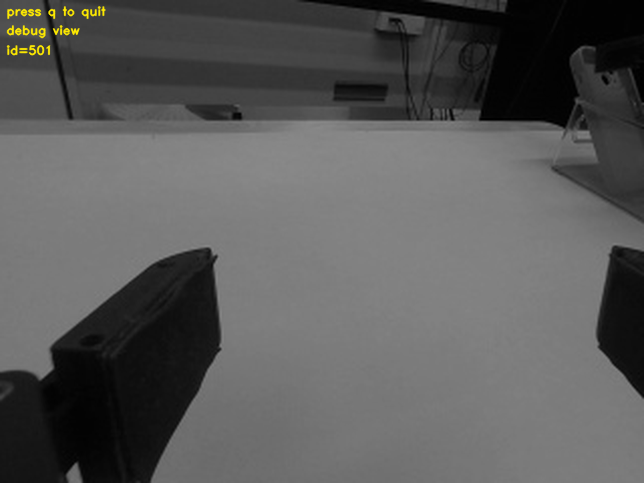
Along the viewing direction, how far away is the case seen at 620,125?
36.7 cm
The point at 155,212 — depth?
28.1 cm
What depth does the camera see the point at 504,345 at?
20.9 cm
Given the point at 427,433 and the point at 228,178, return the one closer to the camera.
The point at 427,433
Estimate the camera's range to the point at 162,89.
135.6 cm
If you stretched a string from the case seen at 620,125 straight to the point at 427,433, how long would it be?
35.3 cm
